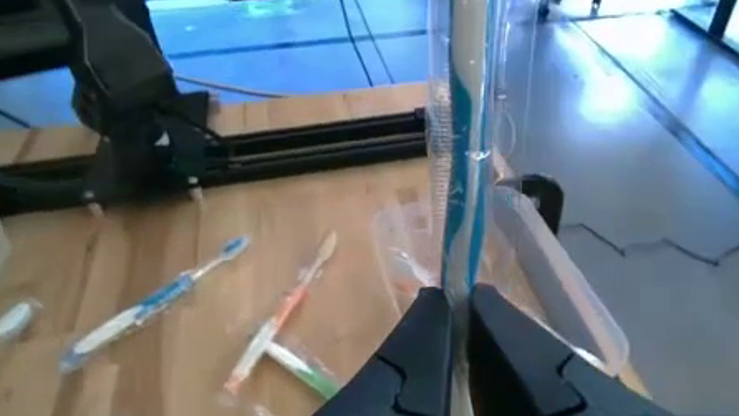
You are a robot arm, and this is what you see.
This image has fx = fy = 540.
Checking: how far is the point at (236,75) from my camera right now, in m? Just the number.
2.70
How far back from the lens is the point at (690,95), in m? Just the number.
2.40
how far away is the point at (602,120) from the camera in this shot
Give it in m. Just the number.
2.26
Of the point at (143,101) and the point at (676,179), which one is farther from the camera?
point at (676,179)
